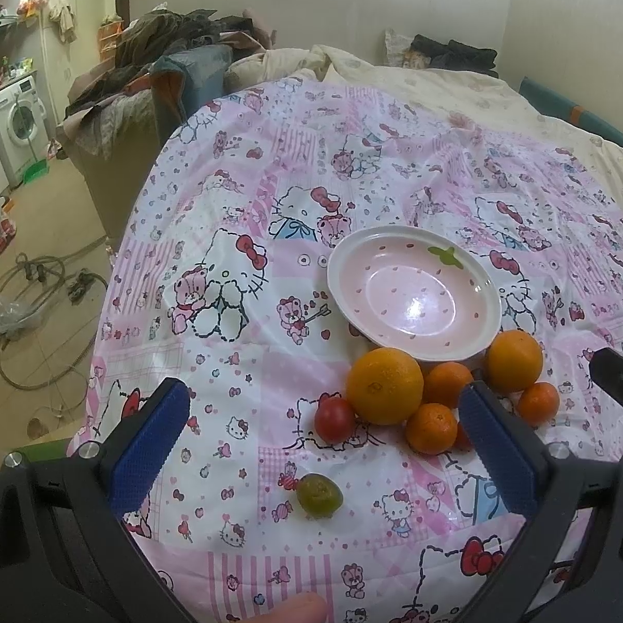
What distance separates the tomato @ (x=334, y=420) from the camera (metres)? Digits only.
0.224
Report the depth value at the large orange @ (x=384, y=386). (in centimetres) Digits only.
22.6
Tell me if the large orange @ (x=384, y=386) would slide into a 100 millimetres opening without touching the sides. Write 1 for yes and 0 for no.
1
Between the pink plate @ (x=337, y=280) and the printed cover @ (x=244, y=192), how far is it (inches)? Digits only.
7.9
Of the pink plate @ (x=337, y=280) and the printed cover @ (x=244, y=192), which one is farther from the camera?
printed cover
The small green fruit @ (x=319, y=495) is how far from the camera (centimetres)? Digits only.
17.7
